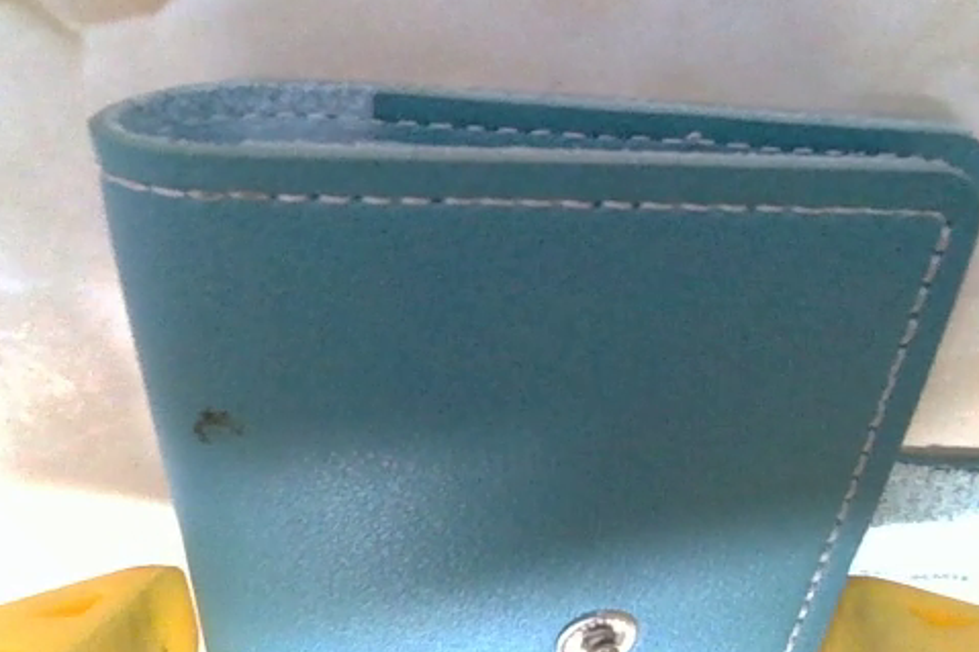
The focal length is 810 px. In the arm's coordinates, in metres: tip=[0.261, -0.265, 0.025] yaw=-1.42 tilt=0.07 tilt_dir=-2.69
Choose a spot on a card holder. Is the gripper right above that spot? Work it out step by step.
Card holder: at (536, 387)
Where the gripper would land: (504, 611)
Error right in the image ≈ 0.003 m
Error up in the image ≈ 0.037 m
Image right, in the arm's axes = (cos(yaw), sin(yaw)) = (cos(-1.42), sin(-1.42)) = (0.150, -0.989)
Image up, in the arm's axes = (-sin(yaw), cos(yaw)) = (0.989, 0.150)
Move = error right · image right + error up · image up = 0.003 · (0.150, -0.989) + 0.037 · (0.989, 0.150) = (0.037, 0.003) m
New position = tip + move = (0.261, -0.265) + (0.037, 0.003) = (0.298, -0.262) m
Length of the move = √(0.037² + 0.003²) = 0.037 m
Lined up (within 0.02 m)? 0.037 ≥ 0.02, so no
